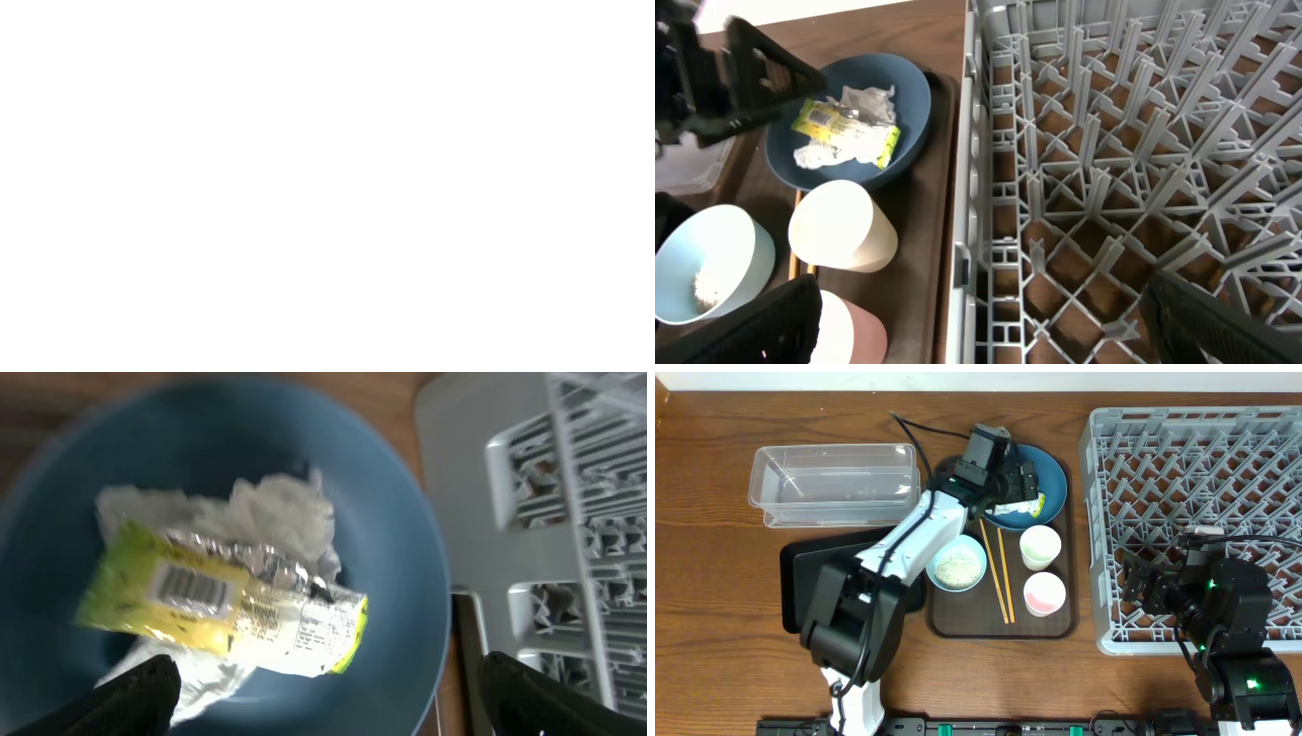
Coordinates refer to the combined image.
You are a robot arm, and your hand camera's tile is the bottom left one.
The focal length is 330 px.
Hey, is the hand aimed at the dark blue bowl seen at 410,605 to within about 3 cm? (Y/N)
N
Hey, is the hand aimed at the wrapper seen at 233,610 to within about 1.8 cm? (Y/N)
N
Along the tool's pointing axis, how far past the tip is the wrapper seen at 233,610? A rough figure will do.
0.04 m
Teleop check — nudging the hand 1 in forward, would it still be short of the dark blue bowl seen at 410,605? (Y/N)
Y
